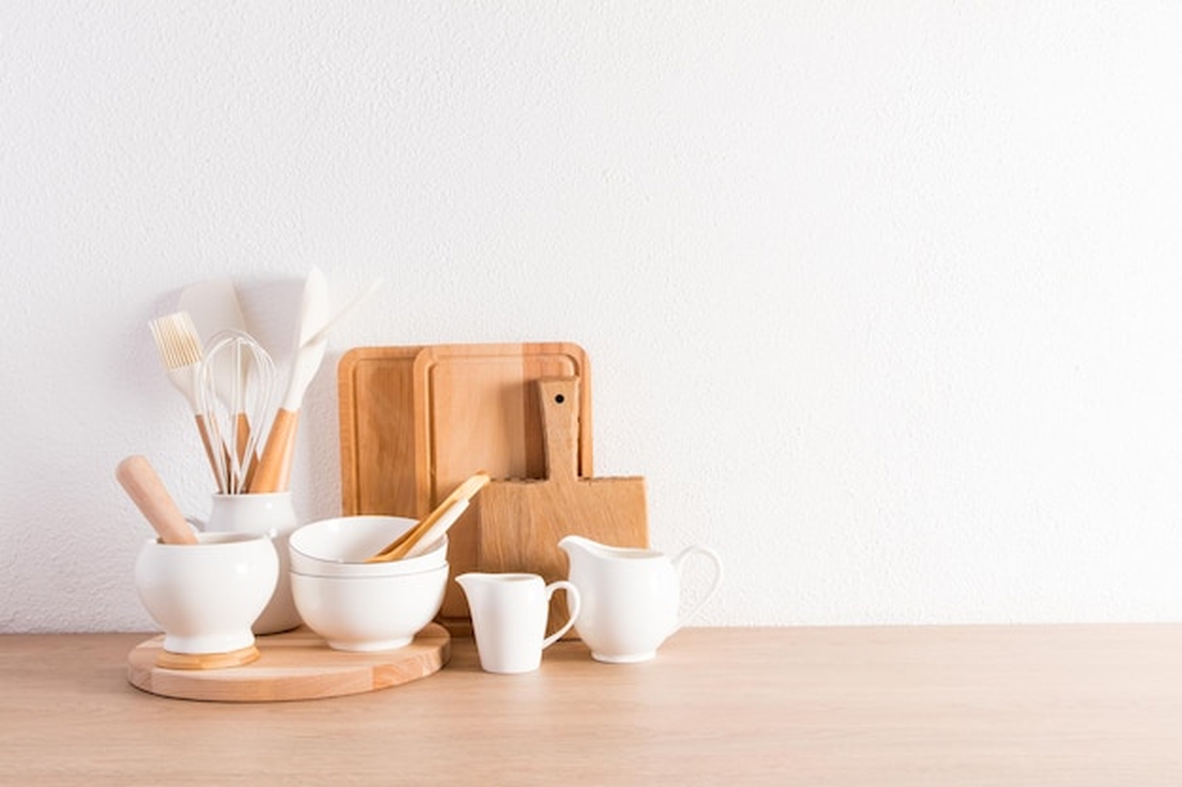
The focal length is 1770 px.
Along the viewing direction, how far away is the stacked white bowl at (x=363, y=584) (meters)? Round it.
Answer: 1.53 m
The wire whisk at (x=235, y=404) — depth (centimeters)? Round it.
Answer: 168 cm
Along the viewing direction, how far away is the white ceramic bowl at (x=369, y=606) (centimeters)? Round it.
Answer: 153 cm
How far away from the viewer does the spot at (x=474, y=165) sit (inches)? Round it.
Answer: 68 in
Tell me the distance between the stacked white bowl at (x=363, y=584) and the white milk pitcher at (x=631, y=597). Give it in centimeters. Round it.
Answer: 24 cm
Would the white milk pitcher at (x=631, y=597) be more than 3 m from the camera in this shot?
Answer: No
